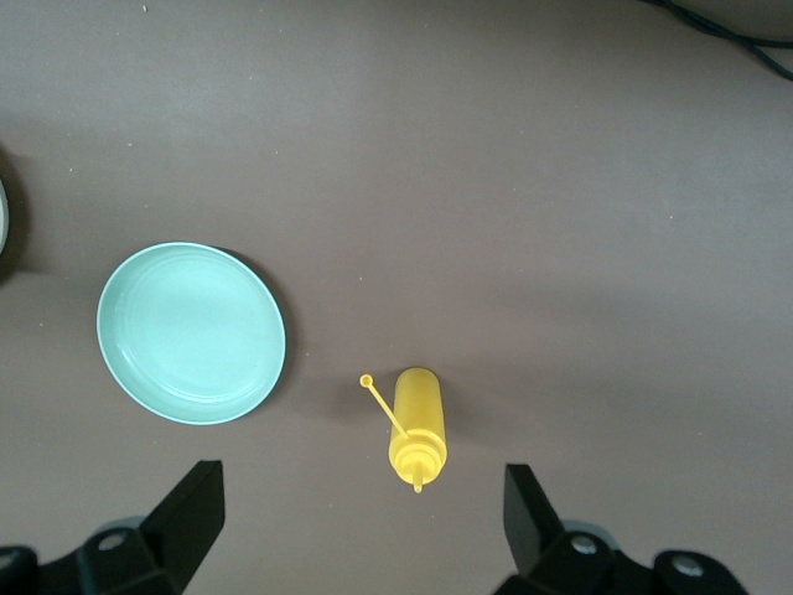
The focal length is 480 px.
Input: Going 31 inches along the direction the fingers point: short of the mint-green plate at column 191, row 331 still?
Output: No.
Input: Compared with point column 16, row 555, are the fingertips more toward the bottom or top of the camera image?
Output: Top.
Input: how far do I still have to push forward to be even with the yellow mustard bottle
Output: Approx. 9.1 inches.
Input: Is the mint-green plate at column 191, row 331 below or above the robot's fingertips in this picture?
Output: Above.
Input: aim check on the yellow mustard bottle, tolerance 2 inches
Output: No.
